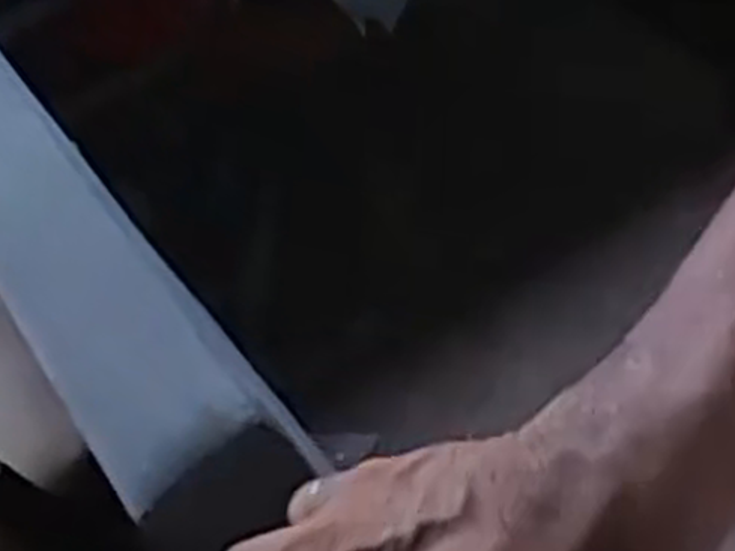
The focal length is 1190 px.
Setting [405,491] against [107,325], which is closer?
[405,491]

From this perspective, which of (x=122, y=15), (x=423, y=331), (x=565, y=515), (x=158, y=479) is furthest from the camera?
(x=122, y=15)

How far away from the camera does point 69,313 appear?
98.9 cm

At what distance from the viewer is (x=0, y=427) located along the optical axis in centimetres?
107.3

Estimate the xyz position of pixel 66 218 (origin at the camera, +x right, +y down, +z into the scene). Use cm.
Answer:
(-24.9, -5.0, 106.8)

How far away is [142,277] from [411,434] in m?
0.543

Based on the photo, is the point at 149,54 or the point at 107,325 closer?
the point at 107,325

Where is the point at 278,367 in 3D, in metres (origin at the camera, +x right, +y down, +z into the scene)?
(-0.101, 0.108, 1.467)

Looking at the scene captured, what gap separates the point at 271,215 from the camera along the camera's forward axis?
1404mm

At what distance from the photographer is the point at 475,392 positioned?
1.487m

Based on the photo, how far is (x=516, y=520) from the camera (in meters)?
0.303

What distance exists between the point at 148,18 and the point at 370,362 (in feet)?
2.540

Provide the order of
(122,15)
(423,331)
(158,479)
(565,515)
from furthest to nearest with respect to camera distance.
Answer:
1. (122,15)
2. (423,331)
3. (158,479)
4. (565,515)

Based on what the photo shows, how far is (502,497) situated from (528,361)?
3.865 feet

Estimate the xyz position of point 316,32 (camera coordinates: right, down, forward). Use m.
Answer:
(-0.083, -0.407, 2.004)

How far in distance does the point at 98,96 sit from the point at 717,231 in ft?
5.637

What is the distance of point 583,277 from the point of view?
1.421 m

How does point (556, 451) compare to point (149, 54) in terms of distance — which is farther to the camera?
point (149, 54)

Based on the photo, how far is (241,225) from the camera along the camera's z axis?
57.12 inches

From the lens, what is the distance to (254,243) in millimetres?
1425

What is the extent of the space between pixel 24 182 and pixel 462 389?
1.992 feet

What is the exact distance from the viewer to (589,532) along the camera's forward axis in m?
0.296

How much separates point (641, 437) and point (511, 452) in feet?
0.120
